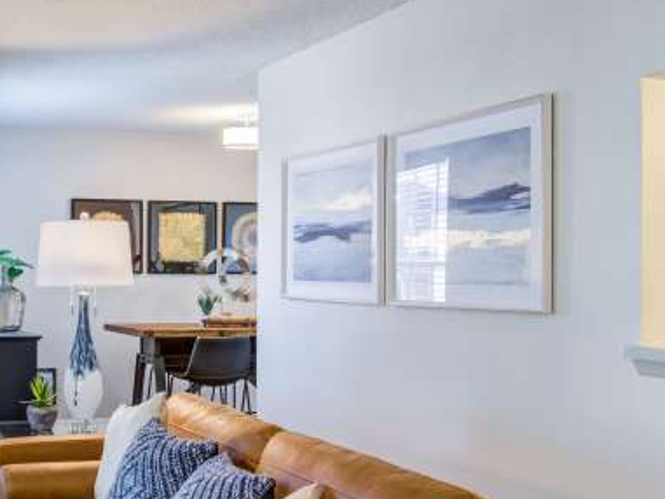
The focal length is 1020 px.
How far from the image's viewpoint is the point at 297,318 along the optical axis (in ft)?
17.7

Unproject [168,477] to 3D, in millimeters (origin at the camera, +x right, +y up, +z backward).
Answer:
(-488, -678, -2976)

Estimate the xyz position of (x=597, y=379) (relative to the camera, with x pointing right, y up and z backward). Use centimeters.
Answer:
(81, -42, -355)

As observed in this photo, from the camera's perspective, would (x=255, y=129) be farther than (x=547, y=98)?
Yes

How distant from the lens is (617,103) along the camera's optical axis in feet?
11.6

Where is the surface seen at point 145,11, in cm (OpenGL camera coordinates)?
(-83, 106, -447)

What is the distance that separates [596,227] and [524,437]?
79 centimetres

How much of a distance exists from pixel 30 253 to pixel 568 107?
5.52 metres

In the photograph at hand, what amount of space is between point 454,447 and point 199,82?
306 cm

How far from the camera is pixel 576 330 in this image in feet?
11.9

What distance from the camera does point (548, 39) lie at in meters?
3.83

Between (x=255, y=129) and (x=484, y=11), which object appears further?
(x=255, y=129)

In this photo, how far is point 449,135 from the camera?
4260 millimetres

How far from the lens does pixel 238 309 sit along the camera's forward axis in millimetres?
8763

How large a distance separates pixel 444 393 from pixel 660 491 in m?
1.07

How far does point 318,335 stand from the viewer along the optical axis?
5179 millimetres

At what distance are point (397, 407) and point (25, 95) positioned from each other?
11.3ft

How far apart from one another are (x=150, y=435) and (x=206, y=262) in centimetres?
578

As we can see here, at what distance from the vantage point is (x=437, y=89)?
4398mm

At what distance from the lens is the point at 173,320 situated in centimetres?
883
